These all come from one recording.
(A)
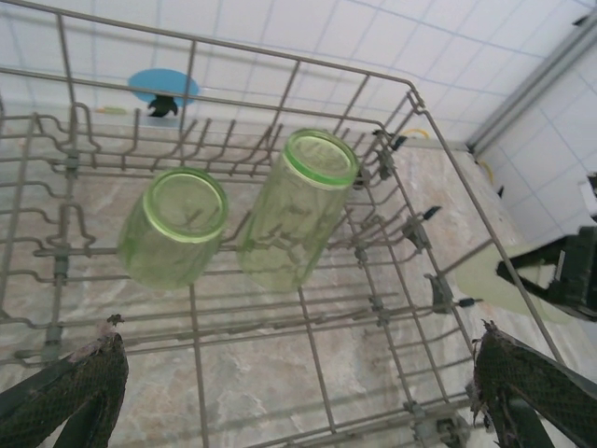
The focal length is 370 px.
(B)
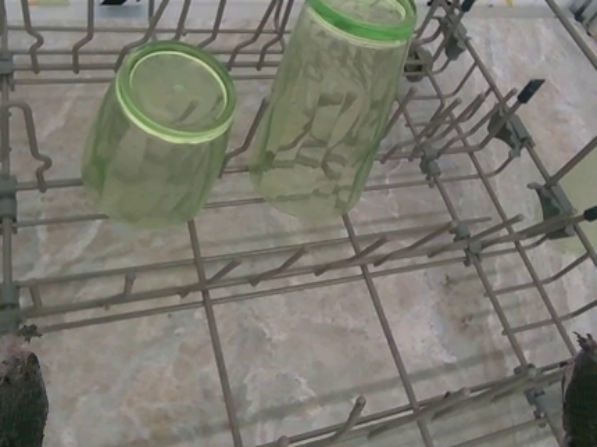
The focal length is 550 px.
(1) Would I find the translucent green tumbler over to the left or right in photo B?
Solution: left
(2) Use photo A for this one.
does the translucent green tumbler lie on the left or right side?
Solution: left
